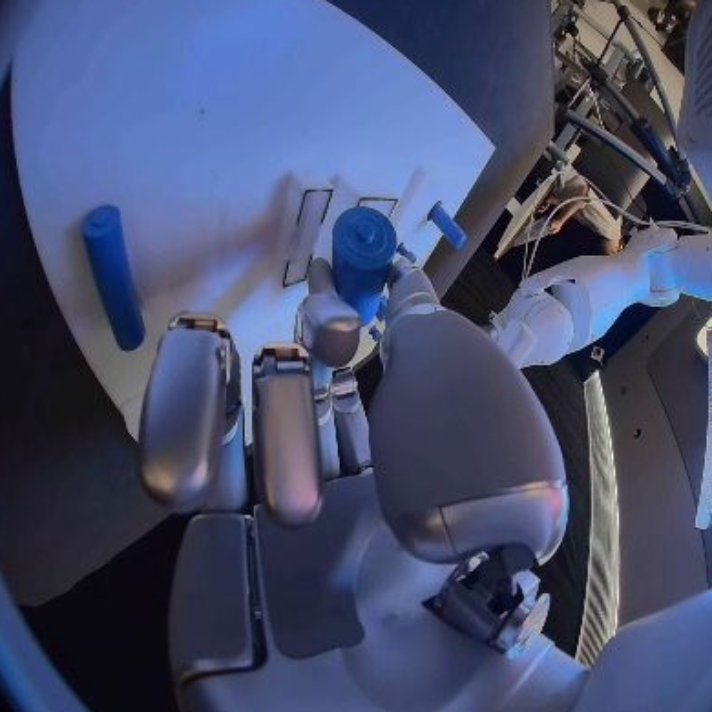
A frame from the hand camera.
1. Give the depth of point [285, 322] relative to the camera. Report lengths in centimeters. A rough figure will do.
19 centimeters
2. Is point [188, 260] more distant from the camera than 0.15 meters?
no
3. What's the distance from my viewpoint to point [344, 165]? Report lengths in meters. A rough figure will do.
0.12 meters
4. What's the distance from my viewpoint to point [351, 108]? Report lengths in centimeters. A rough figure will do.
10 centimeters
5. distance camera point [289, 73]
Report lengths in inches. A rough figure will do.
3 inches
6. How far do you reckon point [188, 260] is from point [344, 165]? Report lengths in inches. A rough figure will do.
4 inches
